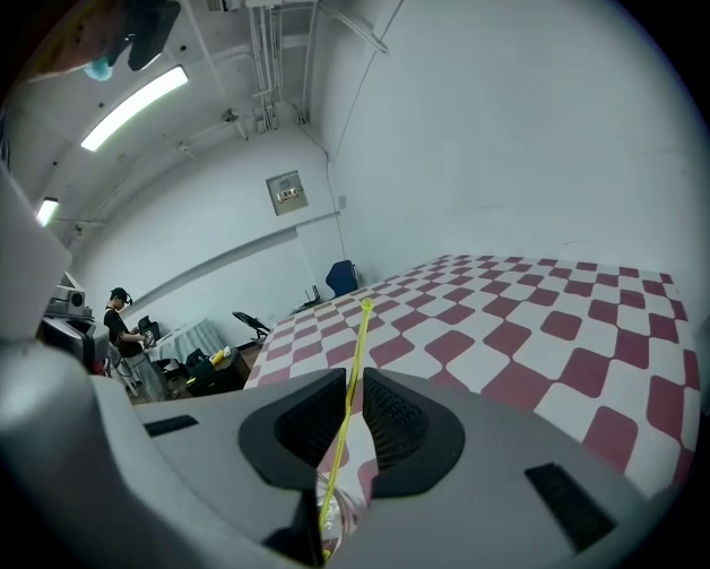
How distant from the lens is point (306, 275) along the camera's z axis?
2484mm

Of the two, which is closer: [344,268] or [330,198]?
[344,268]

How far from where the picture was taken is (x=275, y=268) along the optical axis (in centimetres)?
234.1

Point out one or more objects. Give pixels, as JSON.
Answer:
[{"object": "cup", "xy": [336, 519]}, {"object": "star stick", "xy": [355, 360]}]

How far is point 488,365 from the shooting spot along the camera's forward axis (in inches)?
8.07

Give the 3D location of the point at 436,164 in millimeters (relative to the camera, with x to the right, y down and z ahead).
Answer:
(412, -600, 705)

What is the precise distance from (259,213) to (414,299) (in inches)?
93.33

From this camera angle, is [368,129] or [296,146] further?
[296,146]

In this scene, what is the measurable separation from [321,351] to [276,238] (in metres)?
2.28

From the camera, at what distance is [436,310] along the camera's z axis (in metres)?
0.41

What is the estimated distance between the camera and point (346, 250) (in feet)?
8.19

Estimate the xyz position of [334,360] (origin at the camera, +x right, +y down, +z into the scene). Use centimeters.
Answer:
(-4.6, 16.8, 35.9)

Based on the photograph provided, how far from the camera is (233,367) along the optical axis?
3.419 feet

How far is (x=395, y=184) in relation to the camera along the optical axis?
109.3 cm

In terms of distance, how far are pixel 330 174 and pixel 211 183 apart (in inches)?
68.01

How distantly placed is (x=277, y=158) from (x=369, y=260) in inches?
77.08

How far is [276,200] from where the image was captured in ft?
6.85

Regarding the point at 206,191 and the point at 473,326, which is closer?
the point at 473,326
